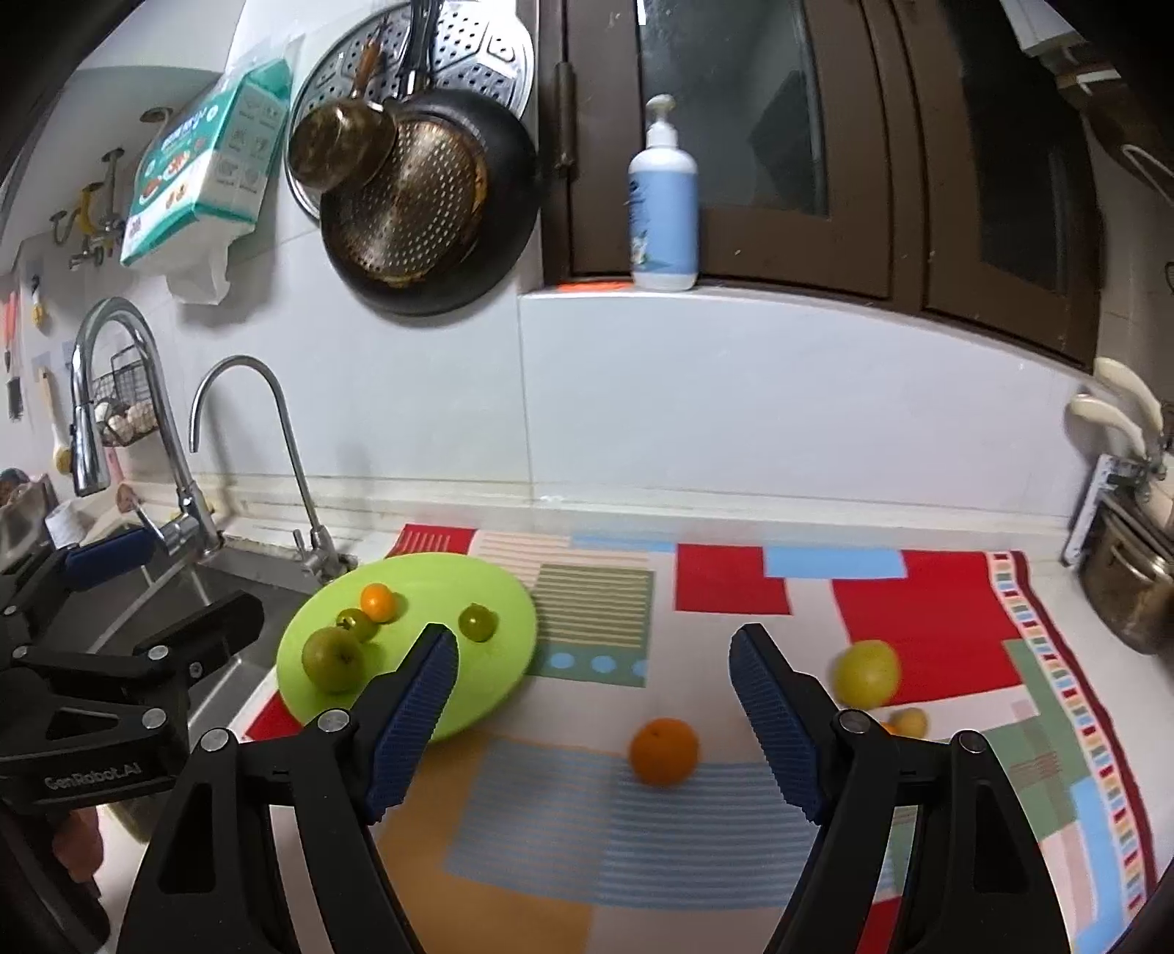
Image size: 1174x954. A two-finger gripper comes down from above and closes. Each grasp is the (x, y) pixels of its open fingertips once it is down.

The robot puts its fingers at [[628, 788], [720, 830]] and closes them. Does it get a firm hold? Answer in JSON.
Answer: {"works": false, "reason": "slips"}

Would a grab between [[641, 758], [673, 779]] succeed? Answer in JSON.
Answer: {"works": false, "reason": "too_narrow"}

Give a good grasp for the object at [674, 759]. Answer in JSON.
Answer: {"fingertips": [[612, 754], [712, 768]]}

